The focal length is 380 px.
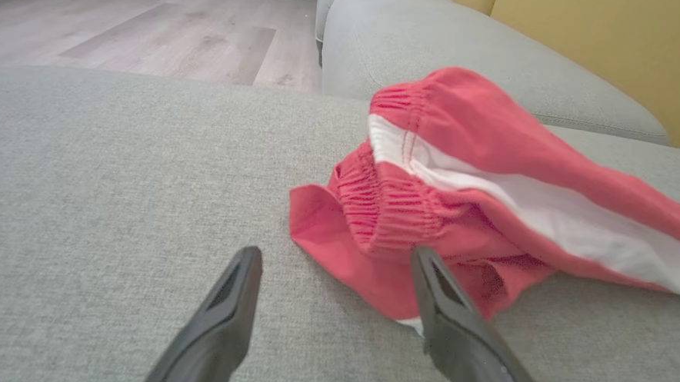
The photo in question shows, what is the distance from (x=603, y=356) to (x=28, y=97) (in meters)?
0.406

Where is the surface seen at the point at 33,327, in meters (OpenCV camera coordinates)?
(-0.113, 0.050, 0.129)

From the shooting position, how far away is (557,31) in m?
1.089

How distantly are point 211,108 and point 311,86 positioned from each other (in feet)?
4.110

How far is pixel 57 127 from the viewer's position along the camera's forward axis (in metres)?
0.249

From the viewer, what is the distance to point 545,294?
0.177 m

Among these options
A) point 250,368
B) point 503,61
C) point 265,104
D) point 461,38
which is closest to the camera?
point 250,368

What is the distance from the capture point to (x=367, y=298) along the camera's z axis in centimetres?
15.3

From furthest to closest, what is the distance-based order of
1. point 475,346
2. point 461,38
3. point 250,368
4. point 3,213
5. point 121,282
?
point 461,38 → point 3,213 → point 121,282 → point 250,368 → point 475,346

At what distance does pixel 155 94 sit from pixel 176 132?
0.085m

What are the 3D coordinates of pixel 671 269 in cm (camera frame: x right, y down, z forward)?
(15.7, 3.7, 17.2)

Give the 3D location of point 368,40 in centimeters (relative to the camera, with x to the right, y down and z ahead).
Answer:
(5.8, -29.9, 78.2)

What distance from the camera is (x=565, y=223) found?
0.149 meters

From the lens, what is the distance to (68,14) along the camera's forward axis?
186.6cm

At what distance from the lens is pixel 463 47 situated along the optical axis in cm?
72.3

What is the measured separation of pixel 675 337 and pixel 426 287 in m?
0.164

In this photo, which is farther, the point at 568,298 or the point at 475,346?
the point at 568,298

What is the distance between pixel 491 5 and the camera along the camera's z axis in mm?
1562

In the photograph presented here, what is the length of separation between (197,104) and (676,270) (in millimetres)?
329

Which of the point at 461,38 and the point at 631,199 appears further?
the point at 461,38

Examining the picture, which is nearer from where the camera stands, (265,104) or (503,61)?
(265,104)

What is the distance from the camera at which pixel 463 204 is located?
5.13 inches

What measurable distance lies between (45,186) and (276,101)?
0.638 feet
